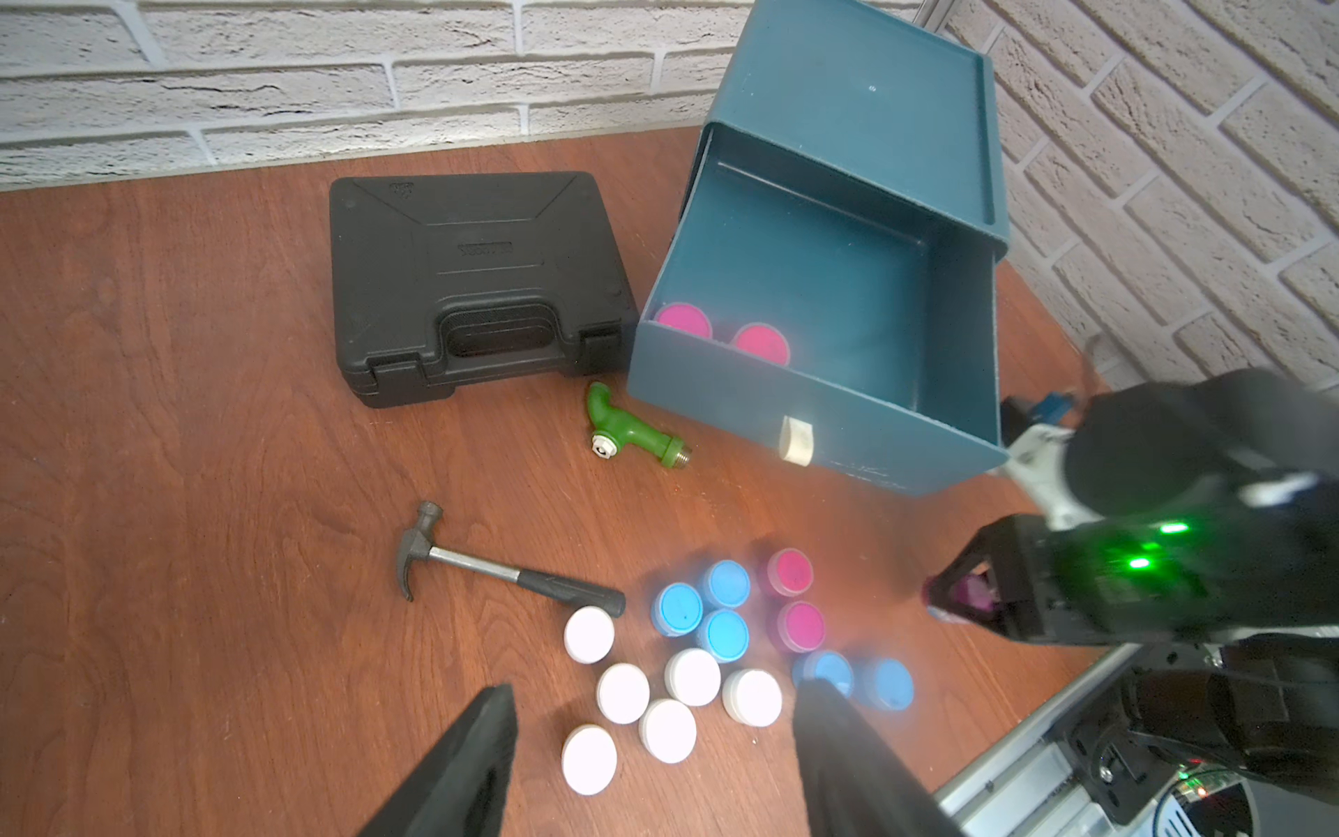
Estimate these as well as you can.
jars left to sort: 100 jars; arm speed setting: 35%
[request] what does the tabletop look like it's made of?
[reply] It looks like wood or a wood-grain laminate.
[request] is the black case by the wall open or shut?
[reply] The black case is shut.
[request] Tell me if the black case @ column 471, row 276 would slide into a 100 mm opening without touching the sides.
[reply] No
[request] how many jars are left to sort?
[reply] 100 jars
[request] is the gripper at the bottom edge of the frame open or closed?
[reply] It's open, with its two fingers spread apart.
